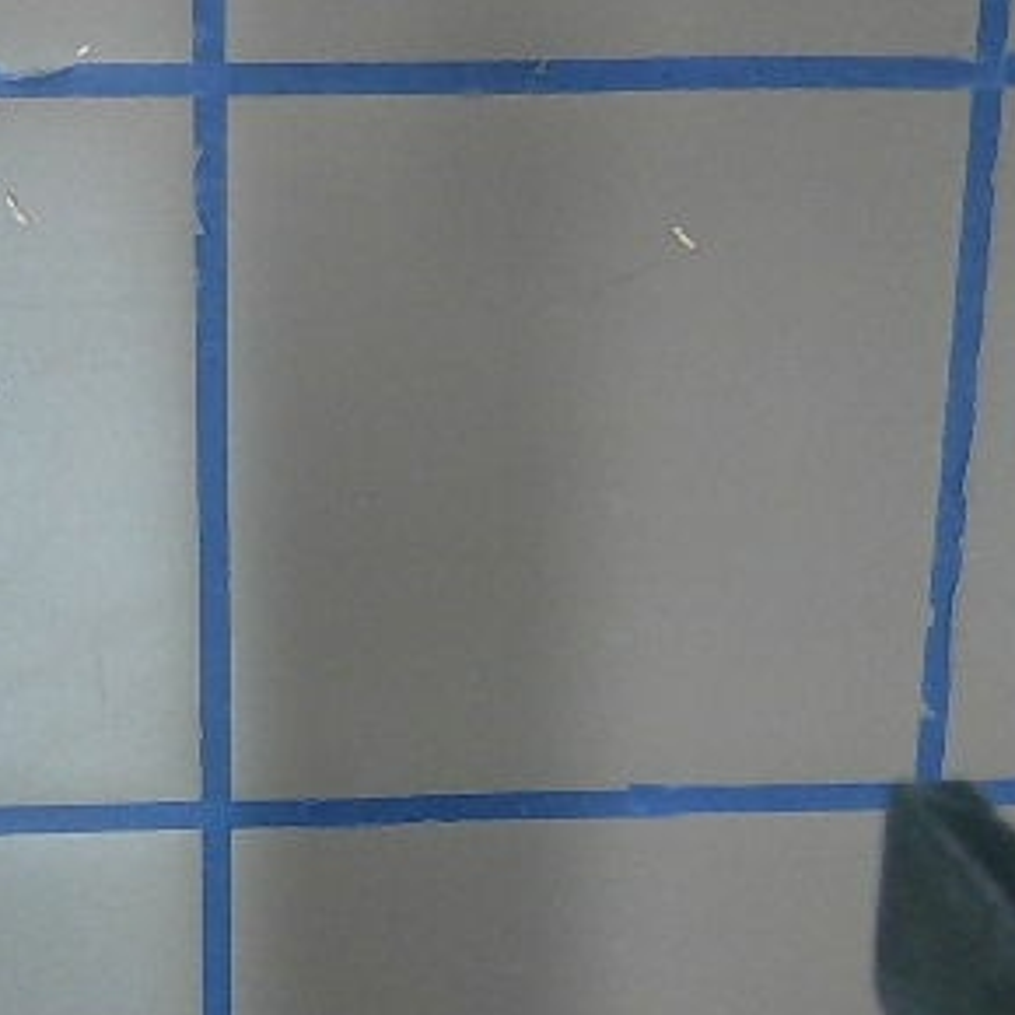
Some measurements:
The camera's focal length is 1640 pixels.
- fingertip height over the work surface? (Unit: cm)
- about 35.1 centimeters
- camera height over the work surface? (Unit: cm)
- about 49.8 centimeters
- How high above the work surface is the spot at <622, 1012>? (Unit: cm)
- about 0.0 centimeters
